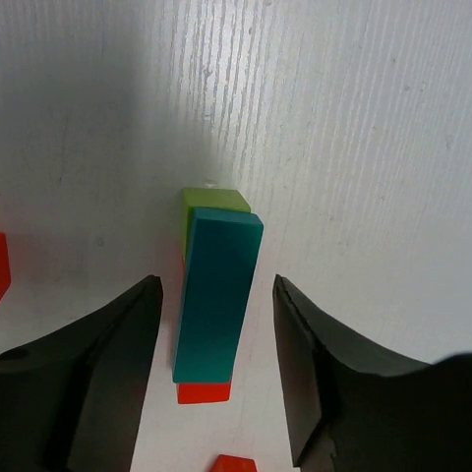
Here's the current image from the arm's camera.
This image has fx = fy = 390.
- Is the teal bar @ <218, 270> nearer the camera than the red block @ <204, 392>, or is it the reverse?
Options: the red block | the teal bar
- the teal bar
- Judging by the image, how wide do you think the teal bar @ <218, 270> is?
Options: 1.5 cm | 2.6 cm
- 2.6 cm
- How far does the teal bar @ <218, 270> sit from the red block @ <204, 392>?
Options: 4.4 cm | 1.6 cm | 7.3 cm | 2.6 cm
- 7.3 cm
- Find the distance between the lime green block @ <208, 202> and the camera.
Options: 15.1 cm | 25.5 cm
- 15.1 cm
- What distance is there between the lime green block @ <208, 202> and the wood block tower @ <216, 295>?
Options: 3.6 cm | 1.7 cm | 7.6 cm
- 3.6 cm
